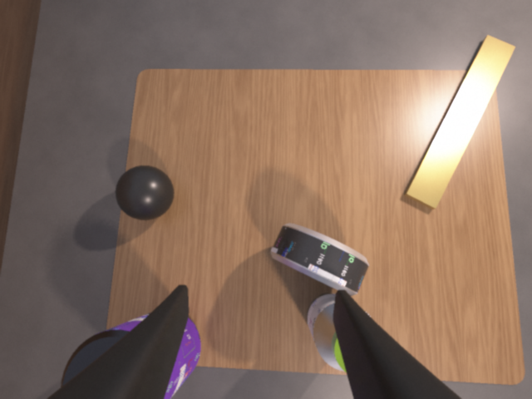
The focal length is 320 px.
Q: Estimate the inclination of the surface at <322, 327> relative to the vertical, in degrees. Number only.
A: 23
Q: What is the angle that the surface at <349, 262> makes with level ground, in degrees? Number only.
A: 28
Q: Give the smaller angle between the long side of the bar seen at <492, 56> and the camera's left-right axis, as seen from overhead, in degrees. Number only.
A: 60
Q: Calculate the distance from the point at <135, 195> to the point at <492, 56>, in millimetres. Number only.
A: 413
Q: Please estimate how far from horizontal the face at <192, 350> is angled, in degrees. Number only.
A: 90
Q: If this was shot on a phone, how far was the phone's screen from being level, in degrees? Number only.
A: 11
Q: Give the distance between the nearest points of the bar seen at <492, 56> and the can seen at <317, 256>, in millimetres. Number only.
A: 91
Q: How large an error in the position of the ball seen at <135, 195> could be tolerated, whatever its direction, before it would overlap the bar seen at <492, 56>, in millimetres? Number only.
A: 243
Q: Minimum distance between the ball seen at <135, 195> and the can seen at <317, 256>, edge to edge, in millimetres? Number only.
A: 114
